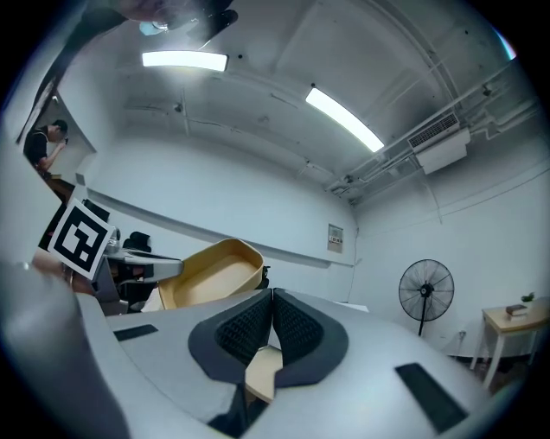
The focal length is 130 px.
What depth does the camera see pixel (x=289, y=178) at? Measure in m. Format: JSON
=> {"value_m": 2.524}
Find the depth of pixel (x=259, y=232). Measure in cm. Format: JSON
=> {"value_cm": 203.8}
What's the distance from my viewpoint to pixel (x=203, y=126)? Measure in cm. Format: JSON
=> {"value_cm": 183.6}
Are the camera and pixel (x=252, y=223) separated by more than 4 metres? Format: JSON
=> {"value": false}
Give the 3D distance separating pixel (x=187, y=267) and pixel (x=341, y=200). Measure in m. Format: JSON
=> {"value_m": 3.329}
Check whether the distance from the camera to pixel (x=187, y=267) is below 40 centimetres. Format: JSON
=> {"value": true}
